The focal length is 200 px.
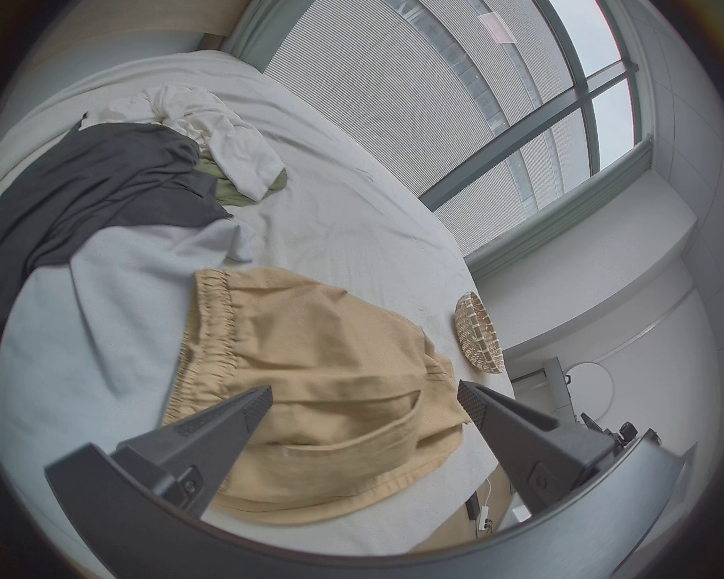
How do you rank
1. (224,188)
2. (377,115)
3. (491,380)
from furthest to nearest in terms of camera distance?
(377,115)
(491,380)
(224,188)

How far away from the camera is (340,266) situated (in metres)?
0.341

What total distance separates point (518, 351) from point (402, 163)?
6.997ft

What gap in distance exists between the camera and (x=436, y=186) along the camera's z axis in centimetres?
131.7

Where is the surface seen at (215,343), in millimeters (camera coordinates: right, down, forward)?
(-107, 40, 123)

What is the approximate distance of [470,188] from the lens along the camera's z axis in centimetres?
123.9

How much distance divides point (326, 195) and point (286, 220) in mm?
158

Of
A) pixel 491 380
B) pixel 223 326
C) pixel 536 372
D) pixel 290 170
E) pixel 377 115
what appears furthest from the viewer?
pixel 536 372

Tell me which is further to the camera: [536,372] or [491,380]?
[536,372]

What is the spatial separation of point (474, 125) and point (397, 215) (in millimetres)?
1029

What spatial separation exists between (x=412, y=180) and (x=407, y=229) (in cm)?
83.5

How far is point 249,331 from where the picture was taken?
13.6 centimetres

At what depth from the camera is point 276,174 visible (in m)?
0.298

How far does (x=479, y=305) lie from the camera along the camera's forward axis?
2.216ft

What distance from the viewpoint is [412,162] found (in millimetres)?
1181

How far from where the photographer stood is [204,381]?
0.322ft

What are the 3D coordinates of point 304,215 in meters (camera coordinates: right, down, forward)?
(-0.102, -0.131, 0.335)

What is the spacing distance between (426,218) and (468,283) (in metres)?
0.451

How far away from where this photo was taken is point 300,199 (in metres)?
0.347

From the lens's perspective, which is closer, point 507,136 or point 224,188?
point 224,188

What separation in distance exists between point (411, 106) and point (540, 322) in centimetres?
196.1

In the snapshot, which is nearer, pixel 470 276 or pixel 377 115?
pixel 377 115

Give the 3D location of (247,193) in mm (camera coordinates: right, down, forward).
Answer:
(-171, -142, 254)
